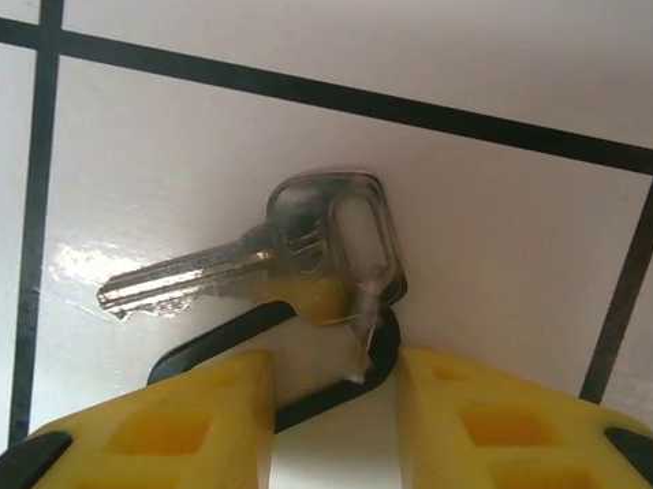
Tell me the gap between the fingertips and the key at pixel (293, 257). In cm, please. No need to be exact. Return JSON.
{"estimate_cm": 2}
